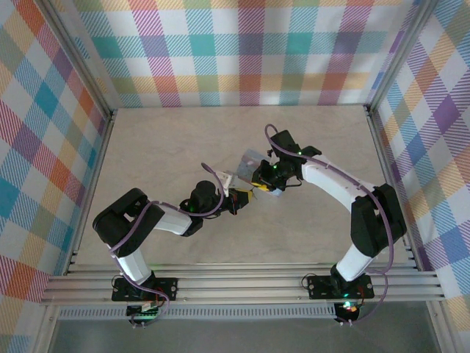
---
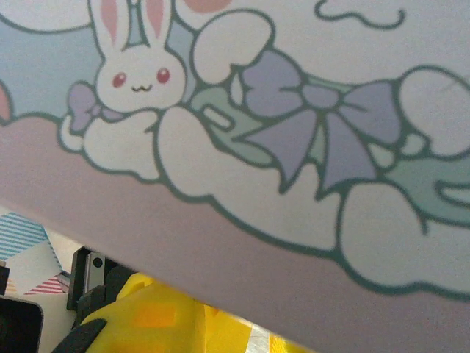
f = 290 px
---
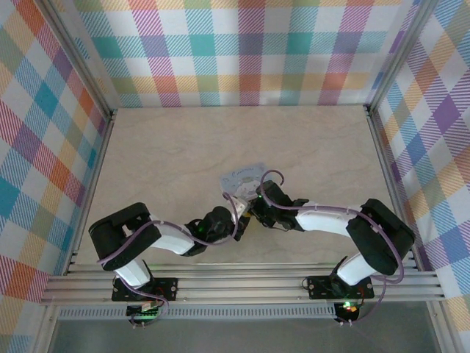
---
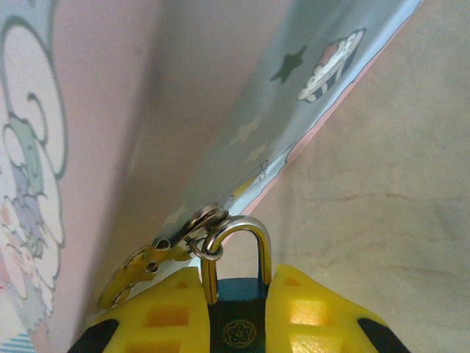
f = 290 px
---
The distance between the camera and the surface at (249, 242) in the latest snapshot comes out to 12.8 centimetres.
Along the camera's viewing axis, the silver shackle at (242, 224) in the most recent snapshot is 7.9 centimetres out.
